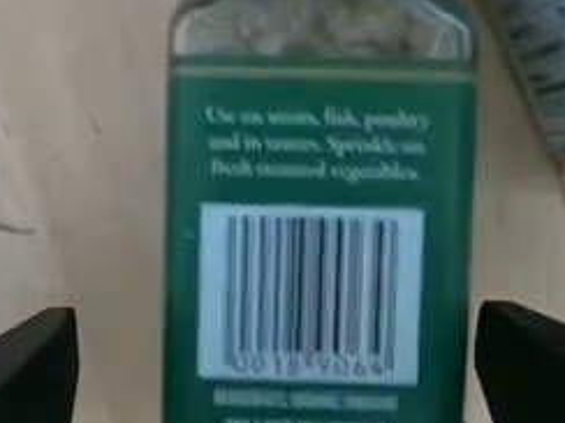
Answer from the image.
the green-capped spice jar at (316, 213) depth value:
99 millimetres
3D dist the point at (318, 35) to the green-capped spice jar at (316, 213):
24 millimetres
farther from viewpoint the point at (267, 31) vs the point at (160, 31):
the point at (160, 31)
